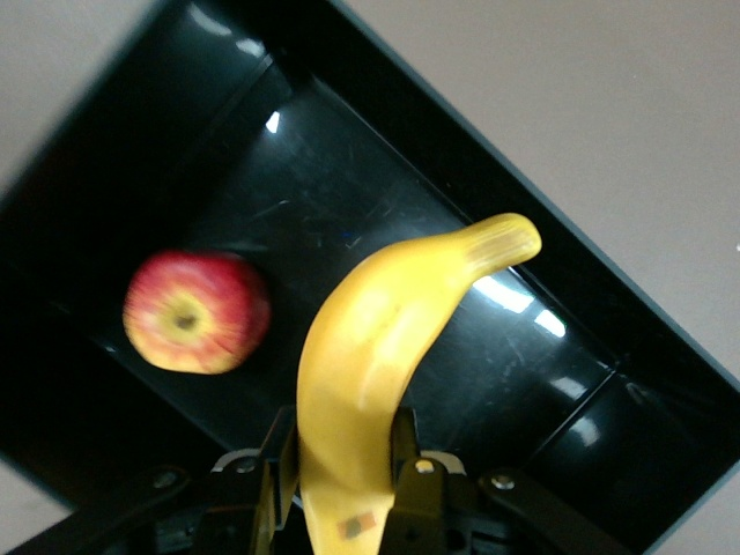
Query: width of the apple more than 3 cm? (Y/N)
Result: Y
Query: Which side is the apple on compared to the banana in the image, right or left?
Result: Left
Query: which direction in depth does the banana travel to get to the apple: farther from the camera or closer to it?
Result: Farther
